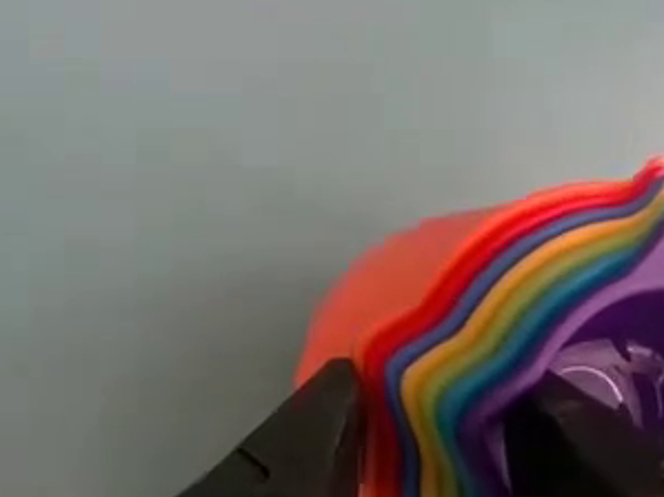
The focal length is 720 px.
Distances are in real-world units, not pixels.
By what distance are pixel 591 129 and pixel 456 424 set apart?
0.458 feet

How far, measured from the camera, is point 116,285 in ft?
0.51

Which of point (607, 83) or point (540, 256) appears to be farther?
point (607, 83)

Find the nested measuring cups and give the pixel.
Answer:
[585, 369]

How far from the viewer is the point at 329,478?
7.2 centimetres

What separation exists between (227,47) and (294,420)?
4.66 inches

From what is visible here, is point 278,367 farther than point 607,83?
No

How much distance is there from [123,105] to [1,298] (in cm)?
5.0

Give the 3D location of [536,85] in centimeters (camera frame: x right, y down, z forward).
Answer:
(5.7, -4.6, 20.2)

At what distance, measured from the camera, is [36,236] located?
0.506ft

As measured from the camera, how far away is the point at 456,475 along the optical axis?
90mm

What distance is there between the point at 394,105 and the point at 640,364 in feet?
0.32

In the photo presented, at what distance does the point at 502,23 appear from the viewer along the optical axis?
0.20m

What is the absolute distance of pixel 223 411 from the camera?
15.5cm

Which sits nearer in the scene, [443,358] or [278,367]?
[443,358]

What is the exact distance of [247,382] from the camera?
0.518 feet

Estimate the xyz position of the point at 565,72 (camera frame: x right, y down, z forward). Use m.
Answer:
(0.067, -0.051, 0.207)

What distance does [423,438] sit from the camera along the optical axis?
0.09 metres
